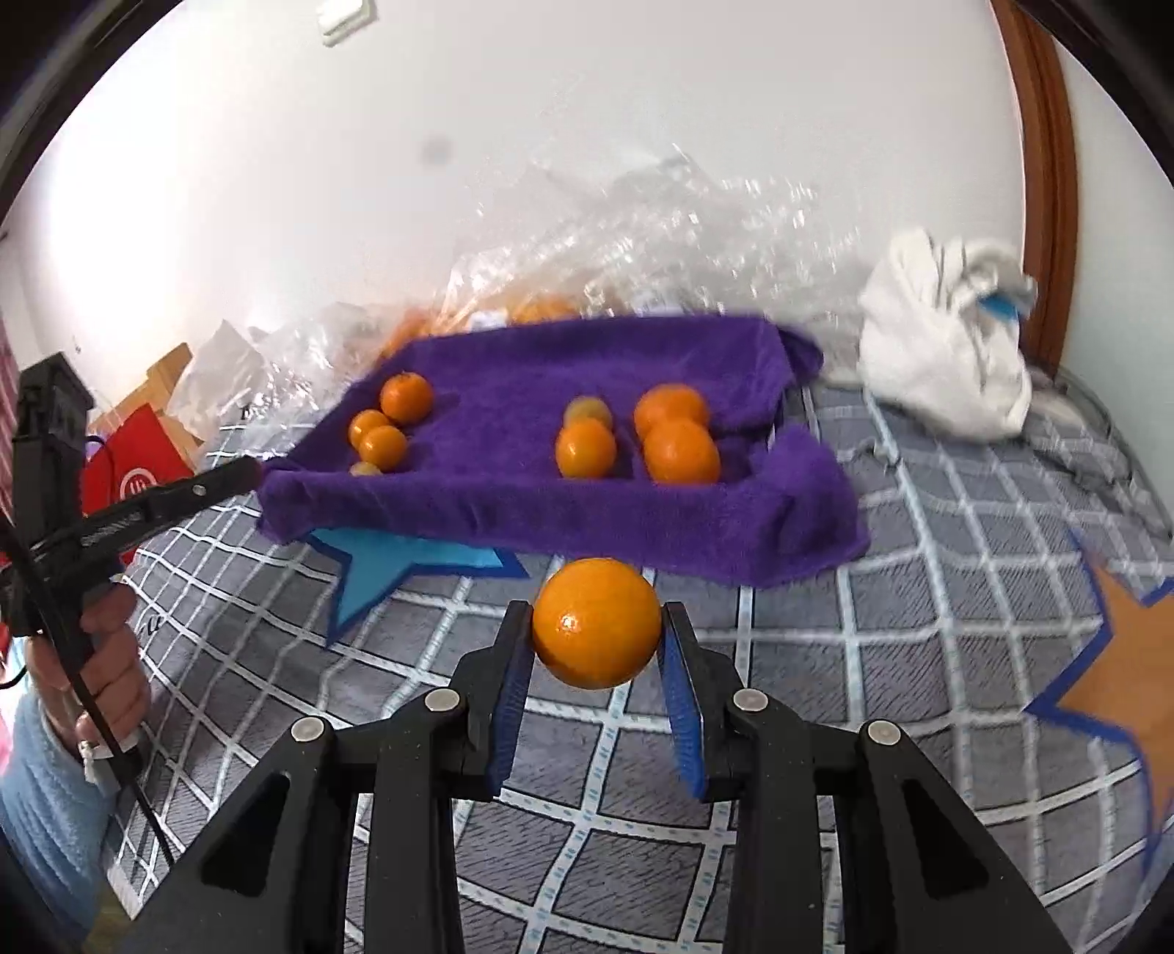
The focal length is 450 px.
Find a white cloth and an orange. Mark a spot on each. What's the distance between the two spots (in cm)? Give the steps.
White cloth: pixel (939, 356), depth ≈ 19.5 cm
Orange: pixel (596, 614), depth ≈ 10.2 cm
Gap in the image plane ≈ 22.6 cm
Depth gap = 19.5 − 10.2 = 9.3 cm
Distance = √(gap in the image plane² + depth gap²) = √(22.6² + 9.3²) = 24.4 cm
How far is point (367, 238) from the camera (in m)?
0.482
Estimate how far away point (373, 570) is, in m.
0.226
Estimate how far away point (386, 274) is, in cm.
51.4
